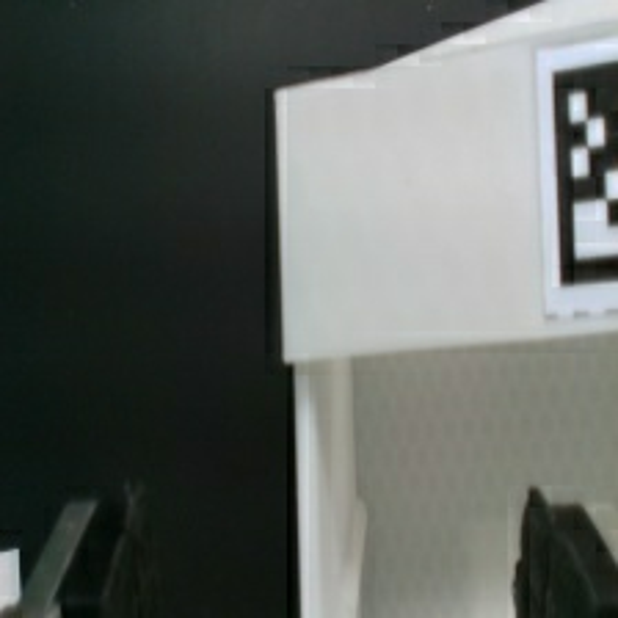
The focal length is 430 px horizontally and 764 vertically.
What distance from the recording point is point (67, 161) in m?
0.199

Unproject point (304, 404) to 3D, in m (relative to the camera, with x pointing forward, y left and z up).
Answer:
(0.083, 0.002, -0.011)

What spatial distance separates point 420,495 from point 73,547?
12.6 centimetres

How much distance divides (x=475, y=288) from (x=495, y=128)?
1.5 centimetres

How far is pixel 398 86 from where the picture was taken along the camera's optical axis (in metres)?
0.075

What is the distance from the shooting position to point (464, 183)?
73mm

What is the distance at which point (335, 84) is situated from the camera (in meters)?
0.077

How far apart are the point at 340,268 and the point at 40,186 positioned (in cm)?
18.2

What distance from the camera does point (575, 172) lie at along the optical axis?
7.0 centimetres

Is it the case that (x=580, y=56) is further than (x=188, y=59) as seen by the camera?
No

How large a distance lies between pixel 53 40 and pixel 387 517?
0.190 metres

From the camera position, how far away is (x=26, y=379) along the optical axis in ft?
0.658

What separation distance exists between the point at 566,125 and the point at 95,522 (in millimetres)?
88

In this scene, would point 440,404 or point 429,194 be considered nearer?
point 429,194

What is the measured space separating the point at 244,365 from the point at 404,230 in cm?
12.0

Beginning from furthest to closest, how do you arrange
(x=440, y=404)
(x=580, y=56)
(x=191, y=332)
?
(x=191, y=332), (x=440, y=404), (x=580, y=56)

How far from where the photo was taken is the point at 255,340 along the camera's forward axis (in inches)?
7.18

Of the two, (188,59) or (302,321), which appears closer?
(302,321)

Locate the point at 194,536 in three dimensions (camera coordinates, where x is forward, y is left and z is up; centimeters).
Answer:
(18.5, 5.0, -5.5)

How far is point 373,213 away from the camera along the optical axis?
75 mm

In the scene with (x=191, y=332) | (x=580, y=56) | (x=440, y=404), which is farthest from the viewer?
(x=191, y=332)

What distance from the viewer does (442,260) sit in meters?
0.073

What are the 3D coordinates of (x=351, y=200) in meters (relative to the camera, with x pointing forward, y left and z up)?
(0.076, -0.007, 0.010)
